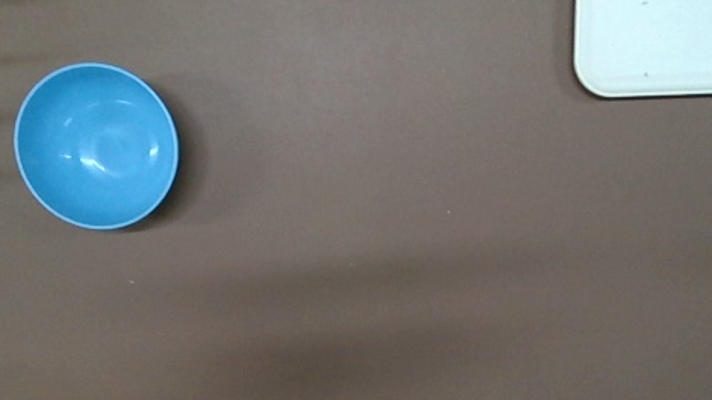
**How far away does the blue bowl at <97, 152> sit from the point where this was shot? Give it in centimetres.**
51.8

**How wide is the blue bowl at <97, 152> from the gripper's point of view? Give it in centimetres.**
12.9

